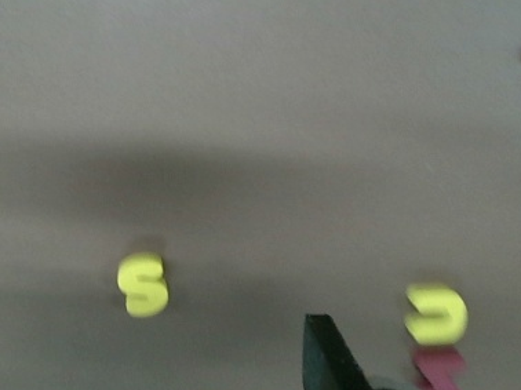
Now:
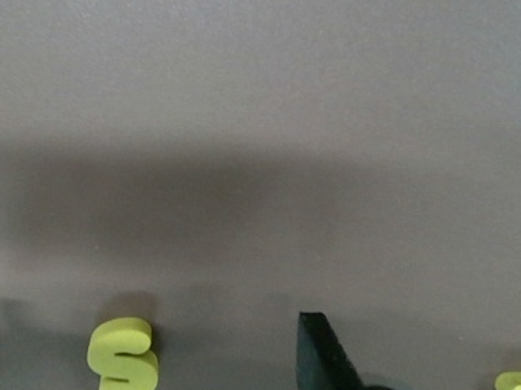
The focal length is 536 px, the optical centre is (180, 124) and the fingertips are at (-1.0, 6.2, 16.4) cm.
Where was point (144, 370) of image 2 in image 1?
[158, 290]
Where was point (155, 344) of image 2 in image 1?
[165, 271]
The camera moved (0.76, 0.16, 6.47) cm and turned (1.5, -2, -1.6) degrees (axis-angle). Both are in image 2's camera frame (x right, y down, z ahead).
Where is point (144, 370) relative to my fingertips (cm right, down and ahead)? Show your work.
Same point in image 1: (158, 290)
Lens distortion: small
Without the rotation = (158, 290) rotated by (-1.5, 2, 1.6) degrees = (172, 305)
Disparity in y = 305 - 370 = -65 px
Pixels from centre = 305 - 124 = 181 px
Depth = (focal length * move down - pixels from centre * move ahead) / disparity = (536 * 0.16 - 181 * 6.47) / (-65) = (85.76 - 1171.07) / (-65) = -1085.31 / (-65) = 16.7 cm
Right of the camera = (x - centre x) * depth / focal length = (144 - 180) * 16.7 / 536 = -1.1 cm
Down from the camera = (y - centre y) * depth / focal length = (370 - 124) * 16.7 / 536 = 7.7 cm
Offset = (right, down, depth) - fingertips = (-1.1, 7.7, 16.7) - (-1.0, 6.2, 16.4) = (-0.1, 1.5, 0.3) cm
Would closing now pinch that exact spot? maybe
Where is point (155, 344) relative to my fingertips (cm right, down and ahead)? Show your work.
Same point in image 1: (165, 271)
Lens distortion: small
Without the rotation = (165, 271) rotated by (-1.5, 2, 1.6) degrees = (179, 286)
Disparity in y = 286 - 344 = -58 px
Pixels from centre = 286 - 124 = 162 px
Depth = (focal length * move down - pixels from centre * move ahead) / disparity = (536 * 0.16 - 162 * 6.47) / (-58) = (85.76 - 1048.14) / (-58) = -962.38 / (-58) = 16.6 cm
Right of the camera = (x - centre x) * depth / focal length = (155 - 180) * 16.6 / 536 = -0.8 cm
Down from the camera = (y - centre y) * depth / focal length = (344 - 124) * 16.6 / 536 = 6.8 cm
Offset = (right, down, depth) - fingertips = (-0.8, 6.8, 16.6) - (-1.0, 6.2, 16.4) = (0.2, 0.6, 0.2) cm
Would closing now pinch that exact spot? yes
